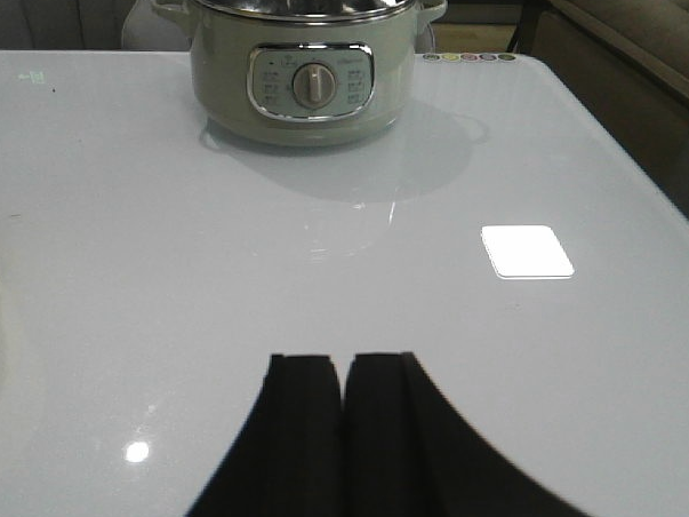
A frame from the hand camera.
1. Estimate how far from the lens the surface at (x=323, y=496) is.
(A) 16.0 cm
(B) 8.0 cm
(B)
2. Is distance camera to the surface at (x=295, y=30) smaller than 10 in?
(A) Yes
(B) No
(B)
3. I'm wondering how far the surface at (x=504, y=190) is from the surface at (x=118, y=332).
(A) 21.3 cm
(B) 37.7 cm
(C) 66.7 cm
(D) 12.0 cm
(B)
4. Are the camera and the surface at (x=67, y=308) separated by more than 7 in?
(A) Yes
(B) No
(A)
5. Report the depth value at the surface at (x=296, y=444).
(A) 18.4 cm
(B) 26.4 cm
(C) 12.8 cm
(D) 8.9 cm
(D)
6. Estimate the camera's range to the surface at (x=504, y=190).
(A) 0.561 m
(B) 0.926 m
(A)
